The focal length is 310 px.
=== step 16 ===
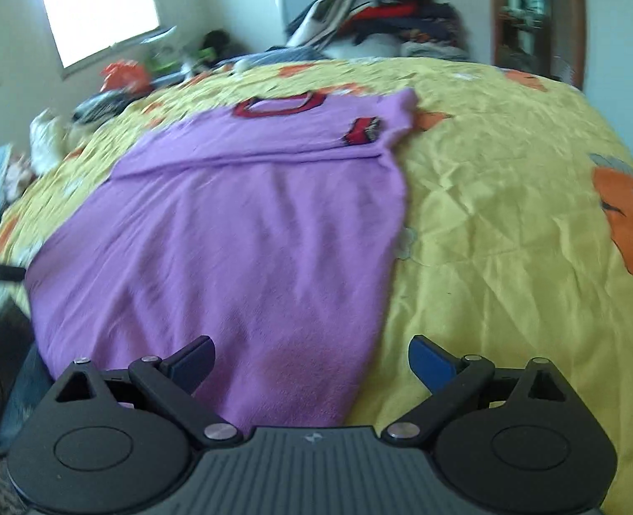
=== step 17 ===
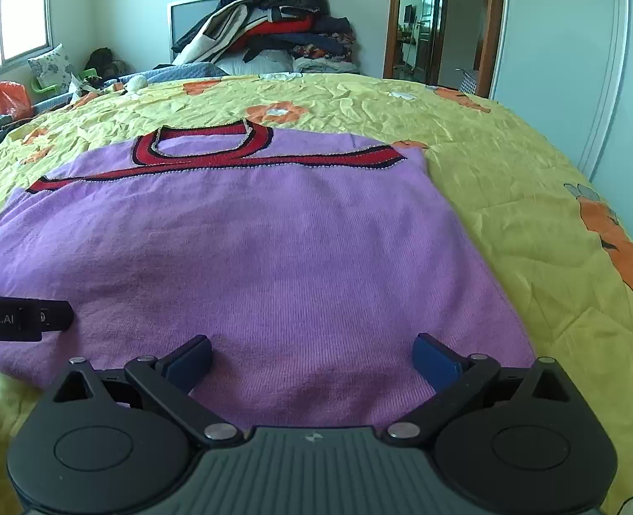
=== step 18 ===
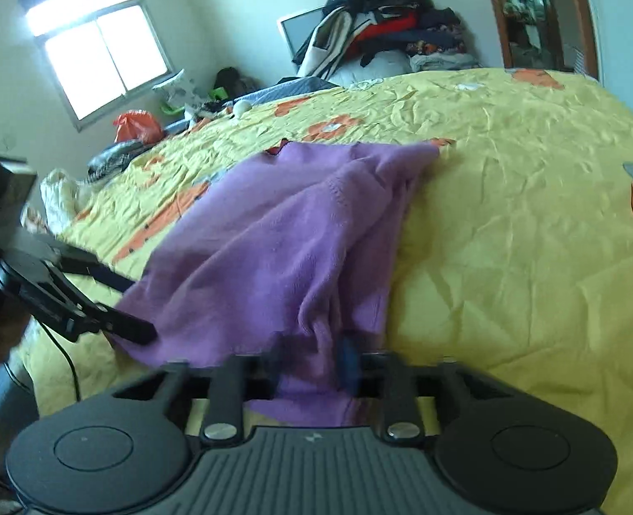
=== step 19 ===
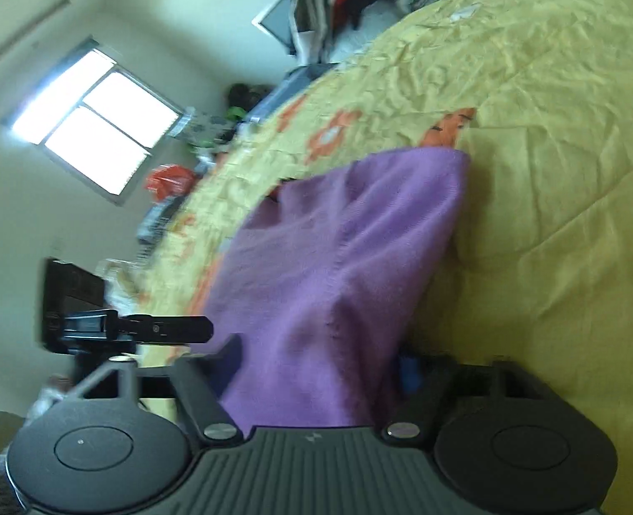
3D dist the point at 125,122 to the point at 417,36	278.9cm
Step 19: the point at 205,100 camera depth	271.2cm
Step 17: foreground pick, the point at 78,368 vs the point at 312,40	the point at 78,368
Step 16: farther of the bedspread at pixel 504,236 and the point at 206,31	the point at 206,31
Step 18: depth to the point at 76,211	82.0cm
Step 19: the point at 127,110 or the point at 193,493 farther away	the point at 127,110
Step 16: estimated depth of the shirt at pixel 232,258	22.8cm
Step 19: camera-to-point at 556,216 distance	10.9cm
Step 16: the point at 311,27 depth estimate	161.5cm
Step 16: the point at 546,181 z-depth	23.4cm
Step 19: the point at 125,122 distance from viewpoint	222.9cm
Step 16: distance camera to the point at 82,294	23.5cm
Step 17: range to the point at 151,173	25.8cm
